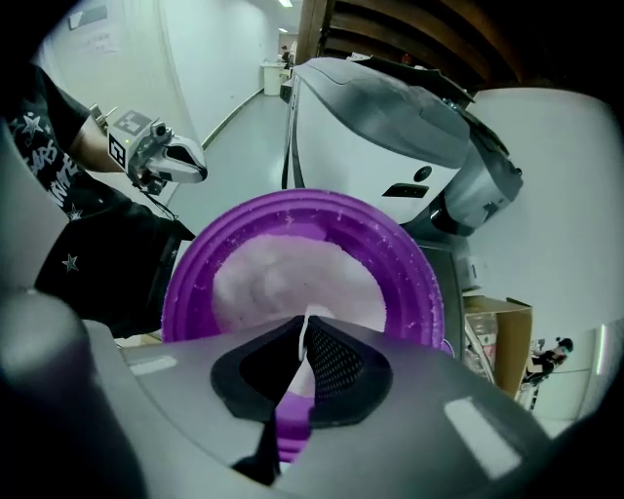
(1) Is the spot at x=392, y=146 further back in the scene than the spot at x=311, y=192?
Solution: Yes
(2) what depth is the spot at x=238, y=133 at
Answer in centimeters. Reply in plain English.
Solution: 177.6 cm.
(3) Which one is closer up, the spot at x=238, y=164 or the spot at x=386, y=127? Reply in plain English.
Solution: The spot at x=386, y=127 is closer to the camera.
